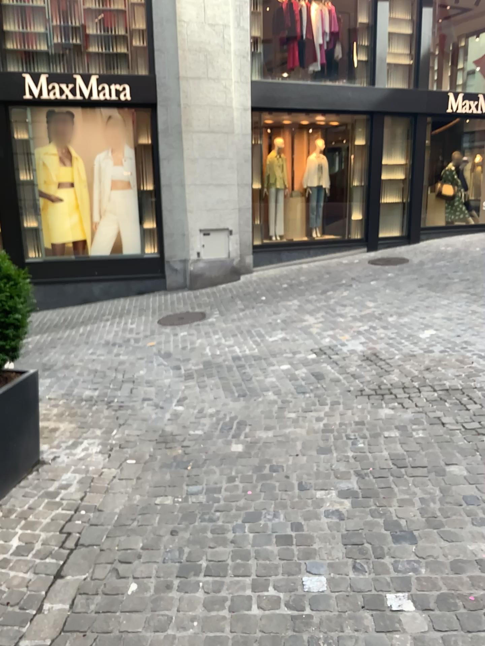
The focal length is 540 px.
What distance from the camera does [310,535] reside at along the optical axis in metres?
2.46

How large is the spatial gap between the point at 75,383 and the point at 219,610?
125 inches

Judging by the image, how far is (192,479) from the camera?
310 centimetres

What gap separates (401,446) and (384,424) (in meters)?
0.37

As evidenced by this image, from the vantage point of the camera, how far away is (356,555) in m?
2.28

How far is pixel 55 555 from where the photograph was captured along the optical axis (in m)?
2.45

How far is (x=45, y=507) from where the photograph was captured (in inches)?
111

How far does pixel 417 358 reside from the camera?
16.1 feet

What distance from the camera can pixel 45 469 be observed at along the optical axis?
3.23 meters

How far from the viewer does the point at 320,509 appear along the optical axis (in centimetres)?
266

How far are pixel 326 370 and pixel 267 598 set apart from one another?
9.59ft

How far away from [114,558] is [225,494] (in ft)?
2.25

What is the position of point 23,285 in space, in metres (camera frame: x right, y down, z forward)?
(-1.22, -0.17, 3.01)

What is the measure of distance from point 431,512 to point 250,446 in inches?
49.6

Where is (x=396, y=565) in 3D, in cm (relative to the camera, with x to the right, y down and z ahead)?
(63, 101, 219)

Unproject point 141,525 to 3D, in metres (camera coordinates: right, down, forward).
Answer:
(-0.49, 1.03, 2.67)

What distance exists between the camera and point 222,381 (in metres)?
4.87
